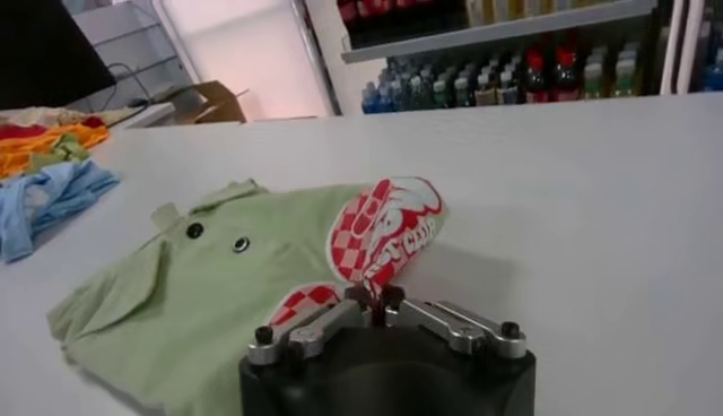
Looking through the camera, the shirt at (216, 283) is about 29.6 cm away.
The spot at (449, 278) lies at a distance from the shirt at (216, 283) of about 18.0 cm.
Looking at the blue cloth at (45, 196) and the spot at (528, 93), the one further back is the spot at (528, 93).
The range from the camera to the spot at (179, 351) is 24.8 cm.
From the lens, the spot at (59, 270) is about 43.9 cm away.
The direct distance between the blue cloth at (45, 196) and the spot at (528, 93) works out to 111.8 cm.
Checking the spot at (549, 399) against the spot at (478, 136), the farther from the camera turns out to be the spot at (478, 136).
